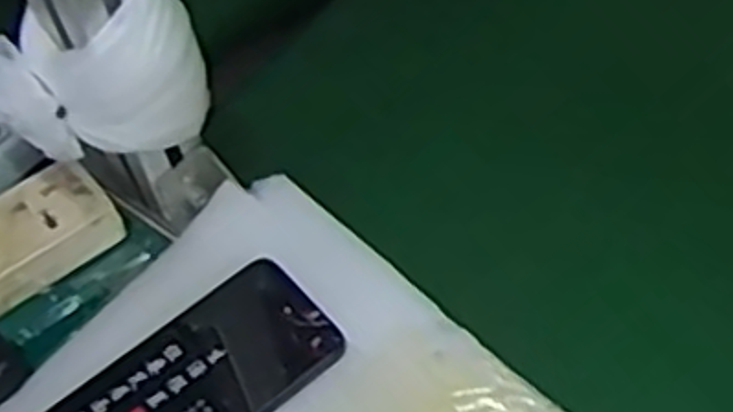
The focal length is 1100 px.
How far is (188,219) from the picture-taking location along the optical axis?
25.70 inches

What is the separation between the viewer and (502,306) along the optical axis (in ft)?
2.61

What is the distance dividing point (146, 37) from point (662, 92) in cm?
38.8

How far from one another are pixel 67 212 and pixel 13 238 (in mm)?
32

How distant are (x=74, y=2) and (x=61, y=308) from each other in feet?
0.68

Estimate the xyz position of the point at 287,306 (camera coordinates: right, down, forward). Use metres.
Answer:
(-0.042, 0.054, 0.597)

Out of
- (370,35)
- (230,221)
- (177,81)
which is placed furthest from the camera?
(370,35)

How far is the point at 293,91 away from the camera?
74.4 cm

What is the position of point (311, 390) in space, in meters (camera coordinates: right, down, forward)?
(-0.029, 0.096, 0.573)

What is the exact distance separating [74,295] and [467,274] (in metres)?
0.28

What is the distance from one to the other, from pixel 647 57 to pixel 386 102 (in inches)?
7.28

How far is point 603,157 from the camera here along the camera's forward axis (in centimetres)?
77.6

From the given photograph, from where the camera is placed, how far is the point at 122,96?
0.55m

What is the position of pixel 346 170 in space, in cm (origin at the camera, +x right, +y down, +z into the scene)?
(-1.3, -2.4, 76.0)

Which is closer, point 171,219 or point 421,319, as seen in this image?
point 421,319

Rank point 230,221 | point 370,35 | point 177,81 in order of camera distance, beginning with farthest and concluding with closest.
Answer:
1. point 370,35
2. point 230,221
3. point 177,81

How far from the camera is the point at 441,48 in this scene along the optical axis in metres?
0.76

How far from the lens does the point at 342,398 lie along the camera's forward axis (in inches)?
22.48

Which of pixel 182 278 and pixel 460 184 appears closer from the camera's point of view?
pixel 182 278

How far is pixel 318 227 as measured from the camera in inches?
24.59

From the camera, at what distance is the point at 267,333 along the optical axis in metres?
0.59

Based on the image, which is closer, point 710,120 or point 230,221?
point 230,221

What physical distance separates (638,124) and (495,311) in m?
0.17
